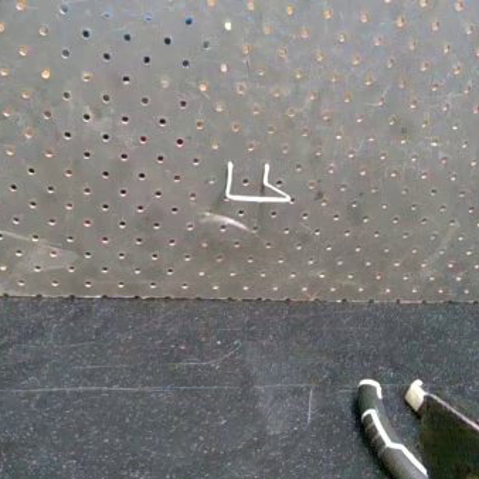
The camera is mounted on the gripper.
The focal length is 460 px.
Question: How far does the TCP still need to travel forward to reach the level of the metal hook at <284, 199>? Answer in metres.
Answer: 0.265 metres

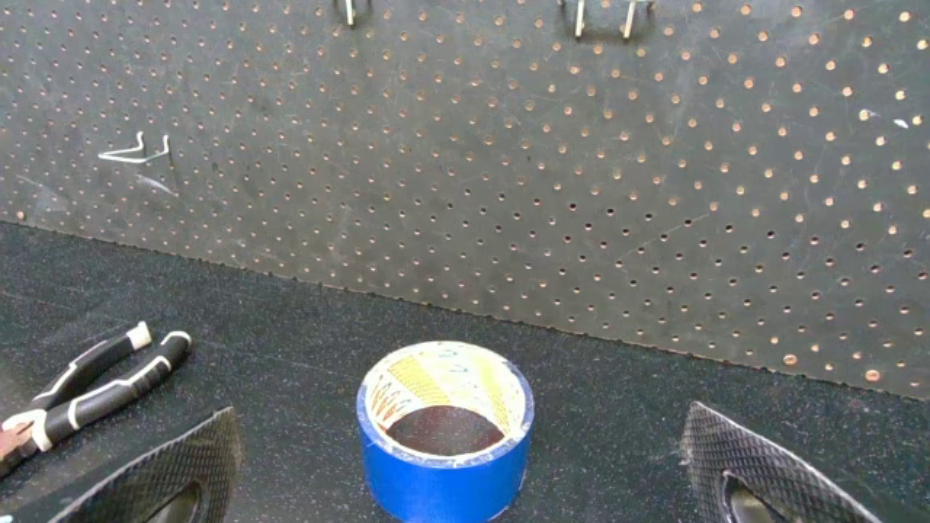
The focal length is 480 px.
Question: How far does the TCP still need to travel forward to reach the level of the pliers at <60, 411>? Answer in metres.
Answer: 0.128 metres

